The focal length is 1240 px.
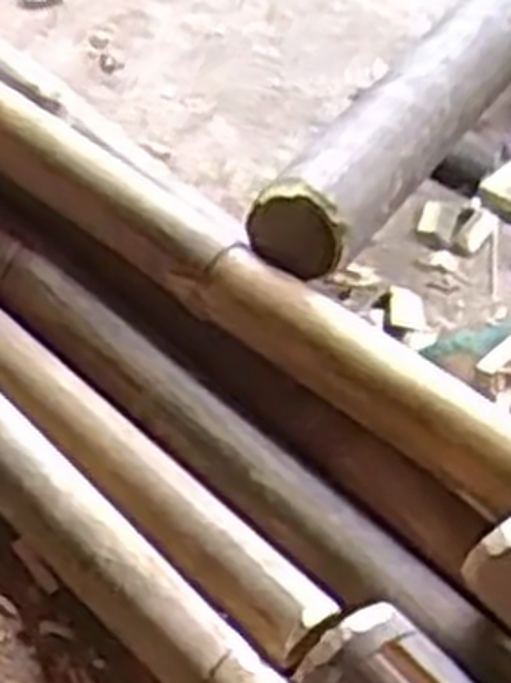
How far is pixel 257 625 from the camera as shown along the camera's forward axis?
0.572 metres

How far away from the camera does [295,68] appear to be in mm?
933

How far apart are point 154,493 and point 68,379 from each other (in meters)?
0.088

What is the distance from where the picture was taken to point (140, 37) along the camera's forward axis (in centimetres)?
93.0

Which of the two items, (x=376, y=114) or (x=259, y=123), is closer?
(x=376, y=114)

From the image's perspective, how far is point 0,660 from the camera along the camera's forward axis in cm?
57.3

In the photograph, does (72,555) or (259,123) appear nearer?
(72,555)

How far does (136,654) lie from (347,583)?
4.14 inches

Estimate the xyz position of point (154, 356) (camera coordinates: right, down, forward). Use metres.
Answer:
(-0.053, 0.008, 0.656)

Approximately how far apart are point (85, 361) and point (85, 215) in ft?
0.272

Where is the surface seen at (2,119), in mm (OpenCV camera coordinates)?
(-144, -126, 706)

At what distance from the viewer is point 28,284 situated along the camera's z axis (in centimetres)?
68.7

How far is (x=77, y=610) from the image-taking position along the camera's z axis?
592mm

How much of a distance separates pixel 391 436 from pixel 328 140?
17.6 cm

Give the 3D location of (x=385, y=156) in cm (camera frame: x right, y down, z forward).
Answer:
(6.9, -9.9, 69.6)

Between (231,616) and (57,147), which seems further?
(57,147)

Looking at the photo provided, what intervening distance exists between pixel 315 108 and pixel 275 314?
0.303m

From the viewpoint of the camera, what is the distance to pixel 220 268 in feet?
2.125

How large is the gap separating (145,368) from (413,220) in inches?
10.35

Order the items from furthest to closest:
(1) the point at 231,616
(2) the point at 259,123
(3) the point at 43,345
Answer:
(2) the point at 259,123, (3) the point at 43,345, (1) the point at 231,616

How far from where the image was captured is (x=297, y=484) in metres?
0.617

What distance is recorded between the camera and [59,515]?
0.588 meters

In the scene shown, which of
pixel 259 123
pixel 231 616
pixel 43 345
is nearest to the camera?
pixel 231 616
